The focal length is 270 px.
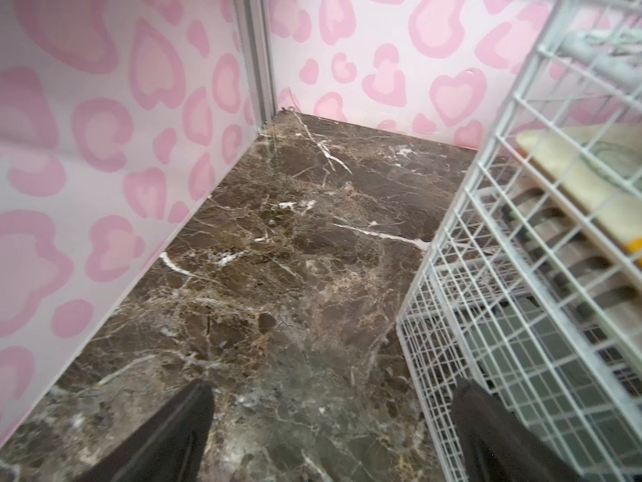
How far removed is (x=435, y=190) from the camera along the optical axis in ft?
1.131

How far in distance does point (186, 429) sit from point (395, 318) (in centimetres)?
19.5

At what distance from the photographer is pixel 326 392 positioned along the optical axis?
207 millimetres

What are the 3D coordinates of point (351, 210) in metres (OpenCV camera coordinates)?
(0.037, -0.035, 0.322)

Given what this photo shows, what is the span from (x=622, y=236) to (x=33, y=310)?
361 millimetres

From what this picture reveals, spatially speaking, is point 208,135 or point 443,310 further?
point 208,135

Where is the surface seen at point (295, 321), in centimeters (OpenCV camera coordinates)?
(-2.3, 6.7, 24.1)

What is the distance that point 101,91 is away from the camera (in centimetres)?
24.4

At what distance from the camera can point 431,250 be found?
157mm

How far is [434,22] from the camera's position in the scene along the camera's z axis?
333 millimetres

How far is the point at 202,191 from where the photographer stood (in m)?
0.383

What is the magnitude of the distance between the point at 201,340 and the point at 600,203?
0.843 ft

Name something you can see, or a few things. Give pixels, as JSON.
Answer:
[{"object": "white wire desk organiser", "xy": [496, 259]}]

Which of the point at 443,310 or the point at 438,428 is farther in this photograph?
the point at 438,428

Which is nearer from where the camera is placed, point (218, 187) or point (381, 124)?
point (218, 187)

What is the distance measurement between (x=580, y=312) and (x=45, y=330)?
1.182ft

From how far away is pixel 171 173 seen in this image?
331 millimetres

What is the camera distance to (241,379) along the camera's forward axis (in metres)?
0.214
